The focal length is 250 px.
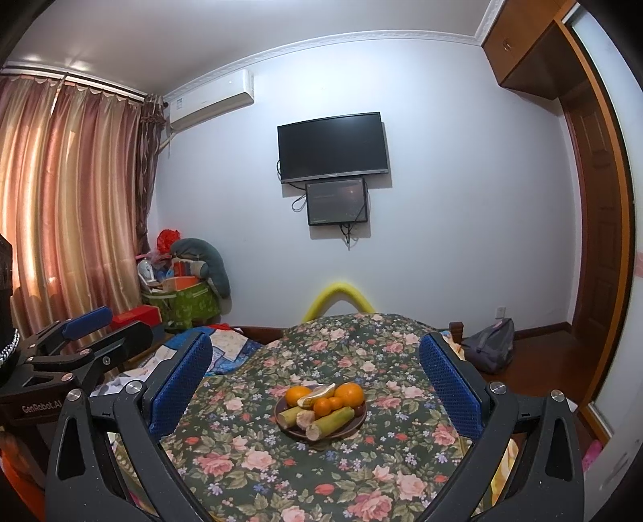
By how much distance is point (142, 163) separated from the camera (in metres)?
1.71

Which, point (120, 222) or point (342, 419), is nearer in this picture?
point (342, 419)

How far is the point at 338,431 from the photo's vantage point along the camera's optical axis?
0.39 m

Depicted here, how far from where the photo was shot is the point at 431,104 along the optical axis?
134.6 centimetres

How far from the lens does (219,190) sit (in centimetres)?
184.2

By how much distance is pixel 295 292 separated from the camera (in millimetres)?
1826

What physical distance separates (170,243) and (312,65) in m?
1.91

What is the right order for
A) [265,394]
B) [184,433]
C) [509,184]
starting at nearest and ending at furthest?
[184,433]
[265,394]
[509,184]

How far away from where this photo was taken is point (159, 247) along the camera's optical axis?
1.95m

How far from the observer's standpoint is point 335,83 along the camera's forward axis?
1479mm

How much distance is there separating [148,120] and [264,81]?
116.7 centimetres

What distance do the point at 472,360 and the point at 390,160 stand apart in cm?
141.1

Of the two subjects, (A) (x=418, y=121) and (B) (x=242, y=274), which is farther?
(B) (x=242, y=274)

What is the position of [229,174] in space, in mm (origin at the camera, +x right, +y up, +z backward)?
(-670, 735, -1798)

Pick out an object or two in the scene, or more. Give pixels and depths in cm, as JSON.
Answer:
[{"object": "smaller screen", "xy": [336, 201], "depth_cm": 156.7}, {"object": "plate", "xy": [357, 426], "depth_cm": 40.2}, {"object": "television", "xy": [333, 146], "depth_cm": 151.4}]

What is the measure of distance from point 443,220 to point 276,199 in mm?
1177

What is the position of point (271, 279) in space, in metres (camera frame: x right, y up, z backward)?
(-0.318, -0.094, -1.853)

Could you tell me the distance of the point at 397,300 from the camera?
1666 mm
